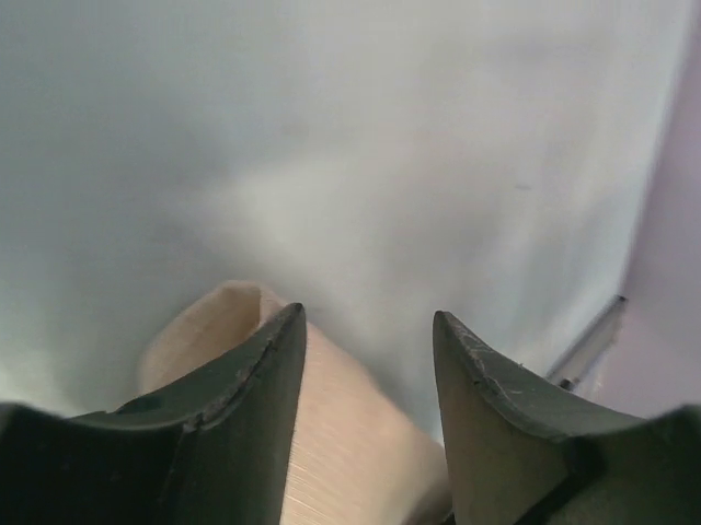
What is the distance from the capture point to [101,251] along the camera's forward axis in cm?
12.9

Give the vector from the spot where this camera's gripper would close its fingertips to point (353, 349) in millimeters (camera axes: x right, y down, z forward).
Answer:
(-4, 24, 79)

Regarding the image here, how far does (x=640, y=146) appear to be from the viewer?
1.588 feet

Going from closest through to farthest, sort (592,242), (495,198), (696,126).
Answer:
(495,198) < (592,242) < (696,126)

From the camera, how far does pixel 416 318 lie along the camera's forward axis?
0.859ft

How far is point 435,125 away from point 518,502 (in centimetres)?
18.3

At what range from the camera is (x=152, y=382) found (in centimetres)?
15.1

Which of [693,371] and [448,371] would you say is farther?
[693,371]

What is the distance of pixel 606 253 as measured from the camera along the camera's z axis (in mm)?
526

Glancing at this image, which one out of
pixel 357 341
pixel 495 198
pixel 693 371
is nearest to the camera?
pixel 357 341

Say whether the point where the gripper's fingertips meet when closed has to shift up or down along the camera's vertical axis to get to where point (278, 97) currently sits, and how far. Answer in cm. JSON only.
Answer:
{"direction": "up", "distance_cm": 7.1}

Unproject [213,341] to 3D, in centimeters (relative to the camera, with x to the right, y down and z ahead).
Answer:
(-4.7, 2.7, 16.2)

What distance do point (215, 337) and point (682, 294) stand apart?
0.705 metres

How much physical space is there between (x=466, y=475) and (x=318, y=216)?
0.371 ft

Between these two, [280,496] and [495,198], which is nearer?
[280,496]

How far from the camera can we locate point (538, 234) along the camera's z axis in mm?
355

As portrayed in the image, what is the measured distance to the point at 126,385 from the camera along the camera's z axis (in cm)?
14.8

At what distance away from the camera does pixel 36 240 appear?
0.385ft

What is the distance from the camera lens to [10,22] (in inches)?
3.98

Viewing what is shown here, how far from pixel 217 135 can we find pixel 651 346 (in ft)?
2.524

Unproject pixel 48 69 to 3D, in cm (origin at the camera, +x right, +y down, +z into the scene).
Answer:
(-6.8, -4.3, 10.8)

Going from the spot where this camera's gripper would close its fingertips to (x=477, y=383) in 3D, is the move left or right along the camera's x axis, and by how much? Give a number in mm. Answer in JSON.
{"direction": "right", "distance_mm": 18}

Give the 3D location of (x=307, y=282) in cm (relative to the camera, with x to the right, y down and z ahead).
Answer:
(-1.7, 0.8, 19.0)

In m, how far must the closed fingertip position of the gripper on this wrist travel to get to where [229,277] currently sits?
0.050

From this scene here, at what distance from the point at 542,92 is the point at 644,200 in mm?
395

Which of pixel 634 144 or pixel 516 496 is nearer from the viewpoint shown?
pixel 516 496

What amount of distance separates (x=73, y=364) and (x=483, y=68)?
21.3 centimetres
